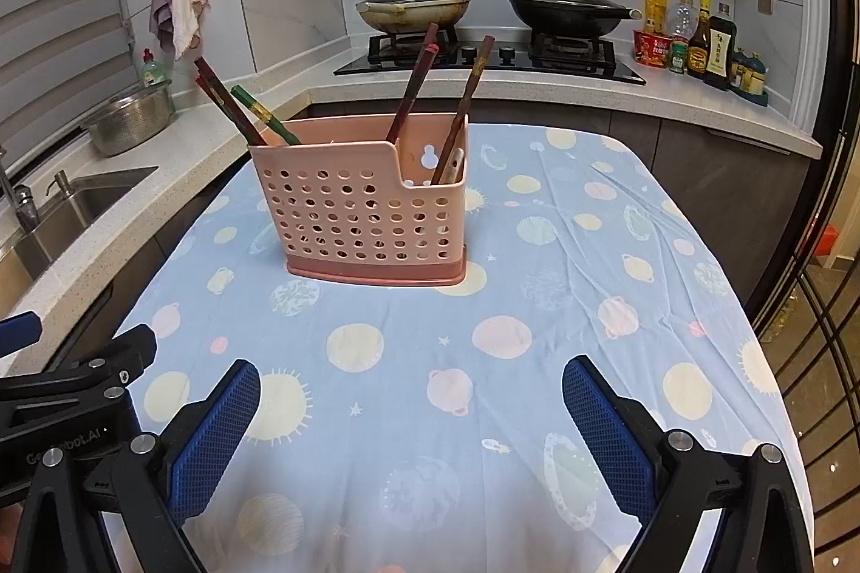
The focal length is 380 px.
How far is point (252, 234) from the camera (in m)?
0.442
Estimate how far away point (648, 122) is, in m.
0.650
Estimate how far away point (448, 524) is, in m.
0.191
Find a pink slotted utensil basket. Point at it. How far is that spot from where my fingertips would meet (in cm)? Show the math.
Where the fingertips would meet: at (415, 362), depth ≈ 12.9 cm
Pink slotted utensil basket: at (347, 219), depth ≈ 32.0 cm
Ahead = object depth - fingertip depth = 32.0 - 12.9 = 19.1 cm
Right of the fingertips ≈ -5.7 cm
Down from the fingertips ≈ -7.0 cm
Distance = sqrt(ahead^2 + right^2 + down^2) = sqrt(19.1^2 + (-5.7)^2 + (-7.0)^2) = 21.1 cm
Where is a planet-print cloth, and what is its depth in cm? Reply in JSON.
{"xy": [411, 484], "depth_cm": 21.5}
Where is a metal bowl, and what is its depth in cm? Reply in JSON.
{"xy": [138, 112], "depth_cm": 65.8}
